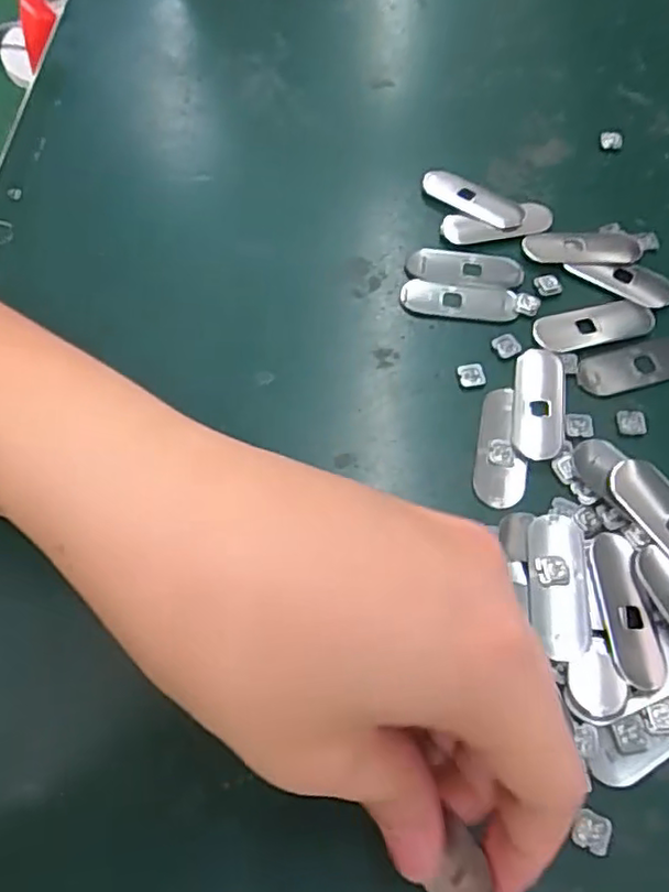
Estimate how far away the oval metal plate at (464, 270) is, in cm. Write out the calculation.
Endpoints: (405, 263), (524, 276)
True span ≈ 5.2 cm
Span in pixels = √((524 - 405)² + (276 - 263)²) = 120 px
Focal length ≈ 680 px
Depth = focal length × true span / span in pixels = 680 × 5.2 / 120 = 29.5 cm
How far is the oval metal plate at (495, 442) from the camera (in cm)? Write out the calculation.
Endpoints: (500, 389), (500, 510)
True span ≈ 4.6 cm
Span in pixels = 510 - 389 = 121 px
Depth = focal length × true span / span in pixels = 680 × 4.6 / 121 = 25.9 cm
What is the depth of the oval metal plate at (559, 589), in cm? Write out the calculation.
Endpoints: (553, 514), (563, 663)
True span ≈ 5.1 cm
Span in pixels = √((563 - 553)² + (663 - 514)²) = 149 px
Depth = focal length × true span / span in pixels = 680 × 5.1 / 149 = 23.3 cm
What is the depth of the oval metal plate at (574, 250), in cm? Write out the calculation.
Endpoints: (521, 249), (642, 247)
True span ≈ 5.3 cm
Span in pixels = √((642 - 521)² + (249 - 247)²) = 121 px
Depth = focal length × true span / span in pixels = 680 × 5.3 / 121 = 29.8 cm
